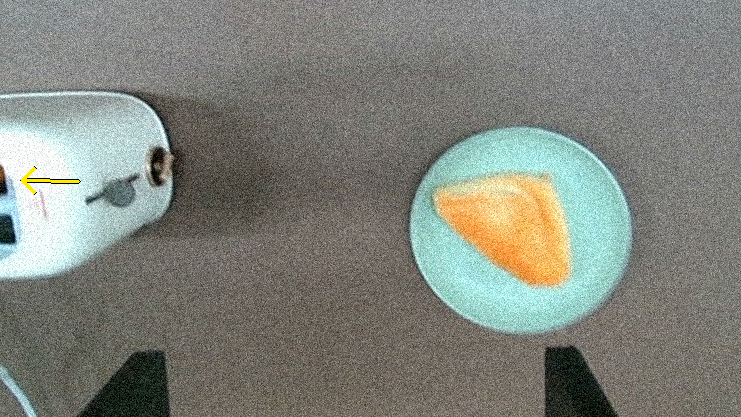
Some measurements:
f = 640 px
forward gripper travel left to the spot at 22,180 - 13.0 inches
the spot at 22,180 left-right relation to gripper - Left
